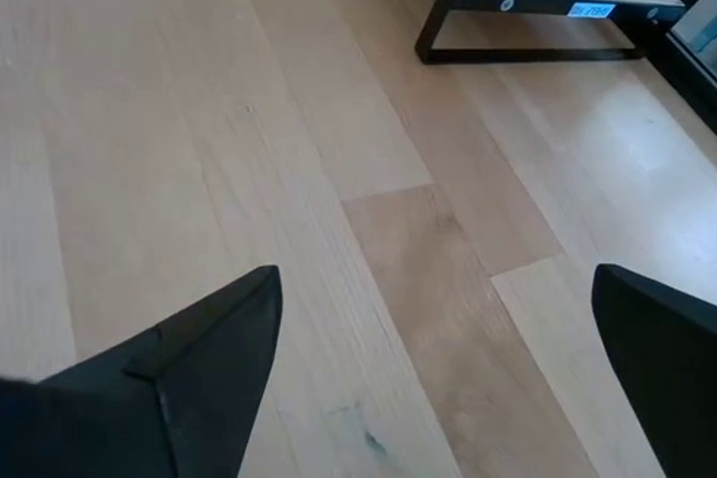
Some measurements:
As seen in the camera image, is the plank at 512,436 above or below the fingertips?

below

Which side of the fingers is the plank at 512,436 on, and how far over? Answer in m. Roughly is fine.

0.03 right

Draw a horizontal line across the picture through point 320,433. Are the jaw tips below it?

no

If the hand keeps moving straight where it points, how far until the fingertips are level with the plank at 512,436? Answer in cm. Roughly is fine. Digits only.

3

